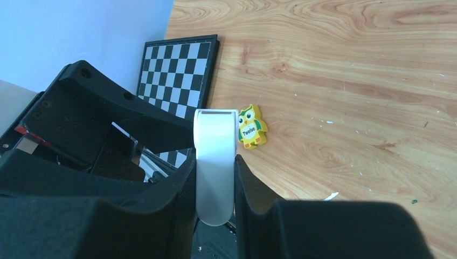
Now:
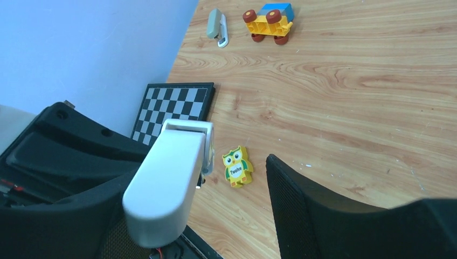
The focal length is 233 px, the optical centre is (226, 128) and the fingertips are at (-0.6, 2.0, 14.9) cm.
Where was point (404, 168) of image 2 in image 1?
[446, 120]
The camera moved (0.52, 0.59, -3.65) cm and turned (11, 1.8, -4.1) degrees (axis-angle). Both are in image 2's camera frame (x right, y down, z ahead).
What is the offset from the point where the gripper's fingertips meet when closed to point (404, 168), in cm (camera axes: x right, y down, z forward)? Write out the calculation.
In image 1: (446, 120)
Lens distortion: small
With the camera's turn undone = (446, 120) rotated by (-11, -1.8, 4.1) degrees = (435, 180)
Disparity in x = 435 - 404 = 31 px
Pixels from centre = 435 - 226 = 209 px
Depth = (focal length × move right - pixels from centre × move ahead) / disparity = (233 × 0.52 - 209 × (-3.65)) / 31 = (121.16 - (-762.85)) / 31 = 884.01 / 31 = 28.5 cm
Right of the camera ≈ 22.1 cm
Down from the camera ≈ 5.0 cm
From the fingertips = (right, down, depth) - fingertips = (22.1, 5.0, 28.5) - (-0.6, 2.0, 14.9) = (22.7, 3.0, 13.6) cm
Between the fingers? no
